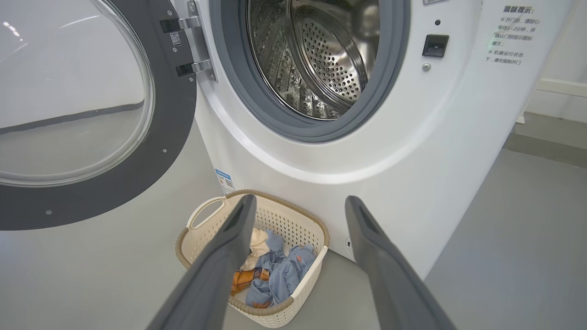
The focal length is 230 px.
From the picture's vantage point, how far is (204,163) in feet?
2.918

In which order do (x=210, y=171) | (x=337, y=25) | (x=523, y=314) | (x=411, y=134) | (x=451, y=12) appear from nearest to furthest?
(x=451, y=12) < (x=411, y=134) < (x=523, y=314) < (x=337, y=25) < (x=210, y=171)

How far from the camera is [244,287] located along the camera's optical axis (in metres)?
0.469

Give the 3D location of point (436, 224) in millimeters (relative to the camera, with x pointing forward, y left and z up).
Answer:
(320, -205, -88)

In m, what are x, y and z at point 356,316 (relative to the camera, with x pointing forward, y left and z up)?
(0.429, -0.122, -0.295)

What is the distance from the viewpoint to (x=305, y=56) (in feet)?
2.124

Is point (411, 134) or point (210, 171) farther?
point (210, 171)

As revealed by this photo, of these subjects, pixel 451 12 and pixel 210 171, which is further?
pixel 210 171

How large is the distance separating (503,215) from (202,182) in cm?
90.8

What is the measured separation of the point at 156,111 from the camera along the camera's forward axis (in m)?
0.407

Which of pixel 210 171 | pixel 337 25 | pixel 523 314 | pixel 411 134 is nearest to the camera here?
pixel 411 134

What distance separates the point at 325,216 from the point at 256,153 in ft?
0.644

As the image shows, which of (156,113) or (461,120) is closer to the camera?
(461,120)

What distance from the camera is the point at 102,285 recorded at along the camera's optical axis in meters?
0.514

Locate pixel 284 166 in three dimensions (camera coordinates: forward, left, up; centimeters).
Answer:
(47.3, 1.6, -0.7)

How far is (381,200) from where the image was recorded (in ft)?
1.168

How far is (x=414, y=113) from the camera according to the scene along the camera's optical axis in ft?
0.904

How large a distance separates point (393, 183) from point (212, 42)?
1.277ft

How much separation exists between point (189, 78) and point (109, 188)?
0.822ft

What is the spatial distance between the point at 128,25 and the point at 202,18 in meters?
0.115

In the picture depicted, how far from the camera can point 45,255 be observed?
0.587 metres

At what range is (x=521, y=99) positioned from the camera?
19.7 cm

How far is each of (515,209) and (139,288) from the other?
981 mm
